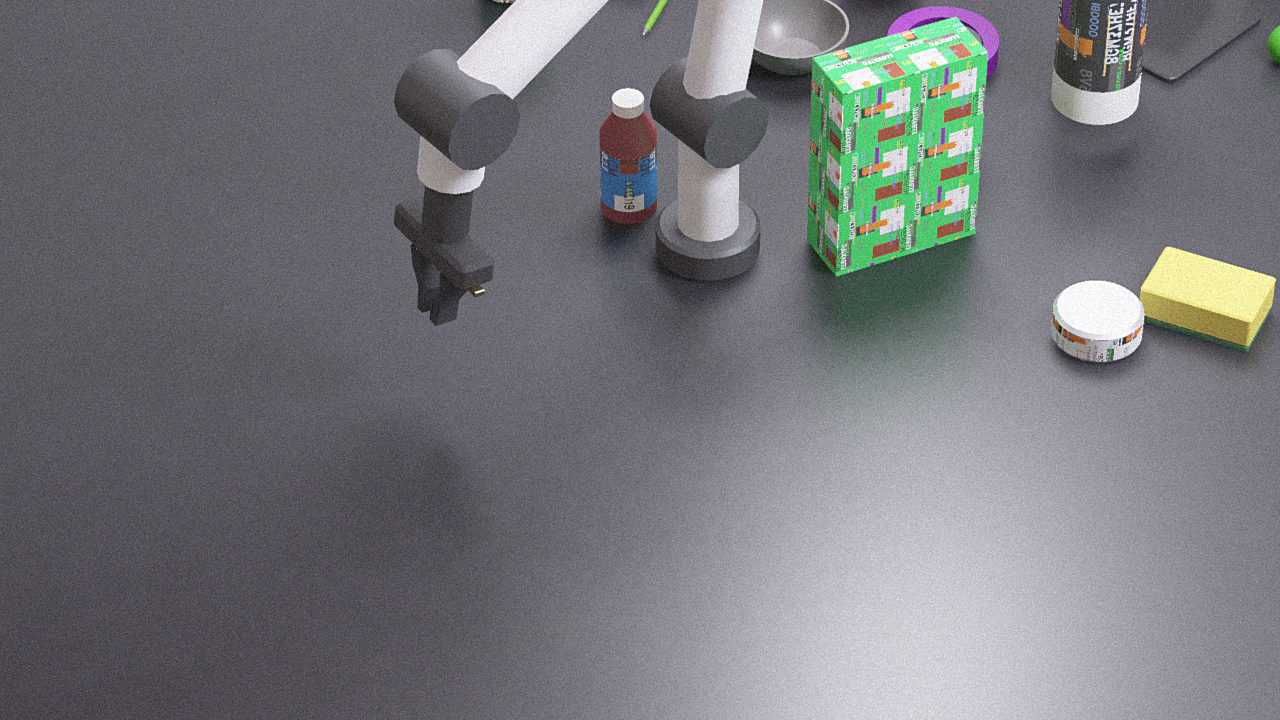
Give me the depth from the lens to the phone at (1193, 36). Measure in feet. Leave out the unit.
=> 12.8
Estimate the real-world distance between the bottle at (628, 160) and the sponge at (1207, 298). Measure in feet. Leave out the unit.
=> 1.9
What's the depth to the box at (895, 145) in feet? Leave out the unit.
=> 11.7
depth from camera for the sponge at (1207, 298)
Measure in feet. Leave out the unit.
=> 11.6
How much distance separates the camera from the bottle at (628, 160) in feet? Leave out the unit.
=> 11.9
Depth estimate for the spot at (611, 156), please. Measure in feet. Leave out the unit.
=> 12.0
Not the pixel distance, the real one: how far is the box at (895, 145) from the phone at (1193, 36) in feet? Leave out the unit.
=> 1.6
